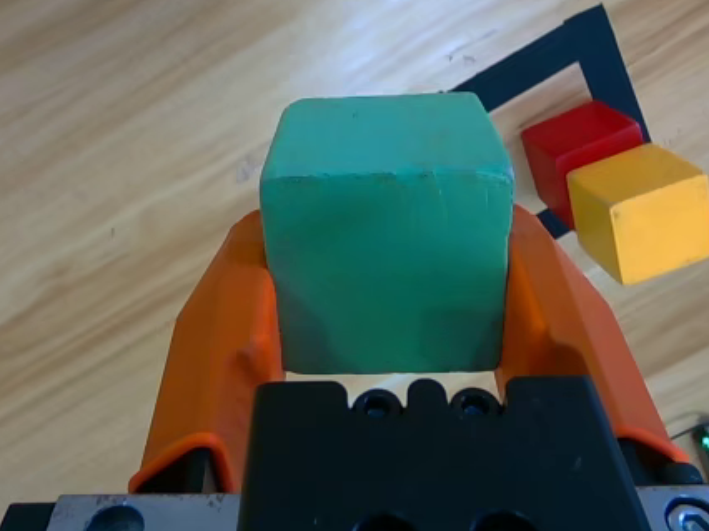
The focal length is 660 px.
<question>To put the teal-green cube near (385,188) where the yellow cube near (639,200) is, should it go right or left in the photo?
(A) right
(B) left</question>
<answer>(A) right</answer>
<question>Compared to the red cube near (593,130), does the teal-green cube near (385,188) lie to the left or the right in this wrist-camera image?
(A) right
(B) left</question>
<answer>(B) left</answer>
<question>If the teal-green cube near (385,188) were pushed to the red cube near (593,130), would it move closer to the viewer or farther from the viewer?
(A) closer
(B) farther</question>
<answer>(B) farther</answer>
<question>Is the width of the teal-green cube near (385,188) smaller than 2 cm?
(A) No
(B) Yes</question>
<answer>(A) No</answer>
